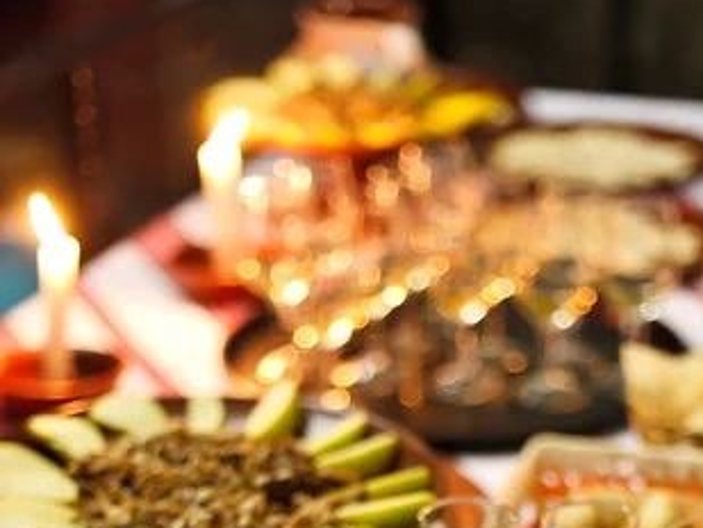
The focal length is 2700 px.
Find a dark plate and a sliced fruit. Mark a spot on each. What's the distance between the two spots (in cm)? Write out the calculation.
Dark plate: pixel (462, 417), depth ≈ 194.9 cm
Sliced fruit: pixel (385, 513), depth ≈ 156.1 cm
Gap in the image plane ≈ 9.4 cm
Depth gap = 194.9 − 156.1 = 38.8 cm
Distance = √(gap in the image plane² + depth gap²) = √(9.4² + 38.8²) = 39.9 cm
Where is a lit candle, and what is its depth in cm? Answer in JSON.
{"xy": [55, 283], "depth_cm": 185.8}
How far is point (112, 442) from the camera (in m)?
1.692
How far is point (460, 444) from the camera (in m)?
1.917
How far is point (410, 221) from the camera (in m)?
2.142
